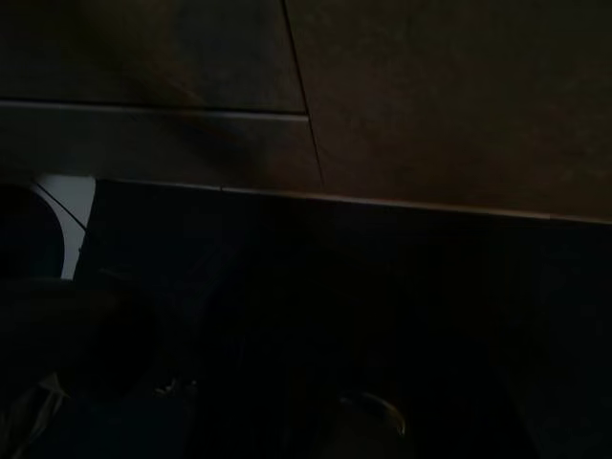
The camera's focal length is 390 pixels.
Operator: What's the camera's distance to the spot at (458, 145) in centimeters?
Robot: roughly 38.0 centimetres
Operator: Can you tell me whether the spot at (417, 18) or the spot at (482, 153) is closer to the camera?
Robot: the spot at (417, 18)
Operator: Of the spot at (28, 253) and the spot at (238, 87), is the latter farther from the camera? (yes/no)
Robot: no
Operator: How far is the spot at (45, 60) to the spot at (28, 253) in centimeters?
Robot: roughly 55.2 centimetres
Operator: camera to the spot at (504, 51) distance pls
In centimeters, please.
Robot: roughly 24.3 centimetres
